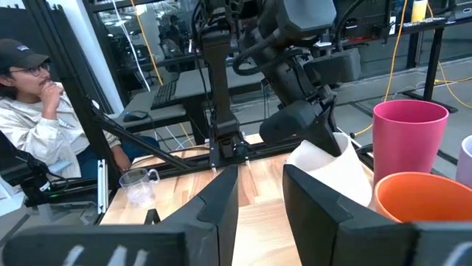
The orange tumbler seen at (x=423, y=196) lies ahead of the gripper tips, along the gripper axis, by 96 mm.
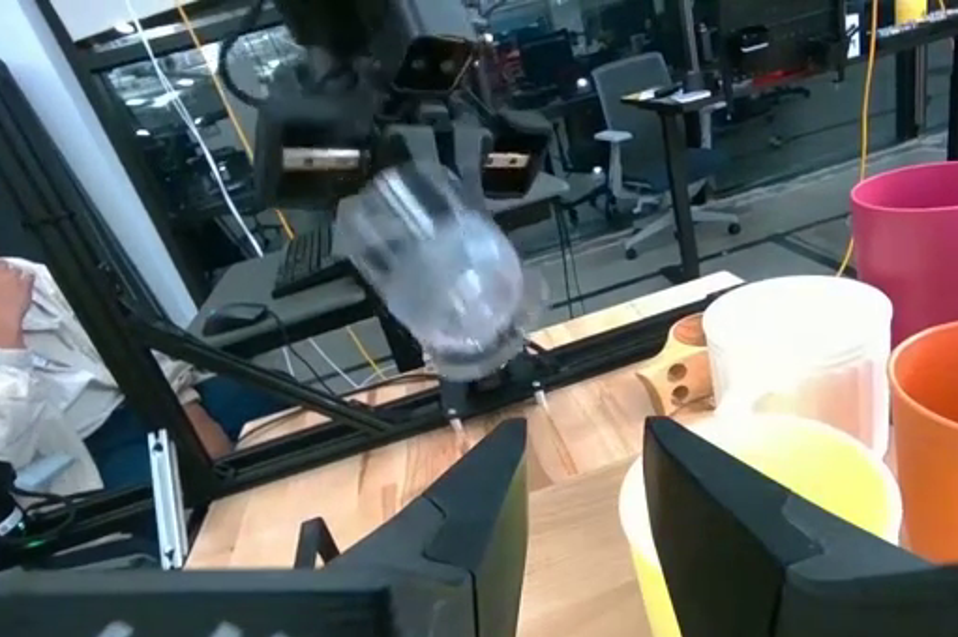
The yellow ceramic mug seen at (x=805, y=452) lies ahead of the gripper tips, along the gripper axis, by 93 mm.
